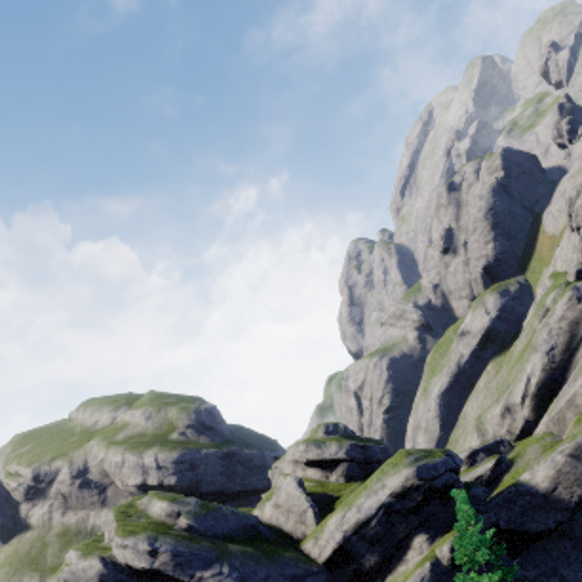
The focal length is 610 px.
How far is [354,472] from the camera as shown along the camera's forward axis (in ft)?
157

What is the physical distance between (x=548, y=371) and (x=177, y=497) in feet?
113

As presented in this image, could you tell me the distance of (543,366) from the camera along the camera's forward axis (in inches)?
2124

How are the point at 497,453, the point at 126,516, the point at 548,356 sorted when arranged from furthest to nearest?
the point at 548,356
the point at 497,453
the point at 126,516

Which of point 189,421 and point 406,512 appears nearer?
point 406,512

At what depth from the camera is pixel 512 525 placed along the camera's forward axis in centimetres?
4009

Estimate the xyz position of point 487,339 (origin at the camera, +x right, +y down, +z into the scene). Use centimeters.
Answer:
(2423, 660, 7513)

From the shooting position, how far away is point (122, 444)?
6650 centimetres

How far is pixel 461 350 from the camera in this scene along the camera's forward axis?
2947 inches

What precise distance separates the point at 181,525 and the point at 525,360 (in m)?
34.4

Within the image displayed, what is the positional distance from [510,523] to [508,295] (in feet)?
134

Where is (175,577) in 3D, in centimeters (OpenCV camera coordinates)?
(-747, 1856, 3645)

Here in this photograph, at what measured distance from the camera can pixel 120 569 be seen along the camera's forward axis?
38563 millimetres

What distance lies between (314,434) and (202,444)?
769 inches

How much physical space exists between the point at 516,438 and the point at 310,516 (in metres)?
20.8

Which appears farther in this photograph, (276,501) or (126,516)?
(276,501)

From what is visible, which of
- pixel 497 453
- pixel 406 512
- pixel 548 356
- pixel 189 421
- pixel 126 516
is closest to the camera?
pixel 406 512

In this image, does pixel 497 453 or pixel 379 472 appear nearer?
pixel 379 472

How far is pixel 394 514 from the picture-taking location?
37.6 m

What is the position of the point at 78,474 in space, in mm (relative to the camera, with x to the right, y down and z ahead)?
(-24265, 21256, 66728)

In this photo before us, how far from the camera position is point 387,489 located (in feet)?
124

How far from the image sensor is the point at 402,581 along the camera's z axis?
117 ft

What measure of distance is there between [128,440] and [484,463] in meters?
40.1
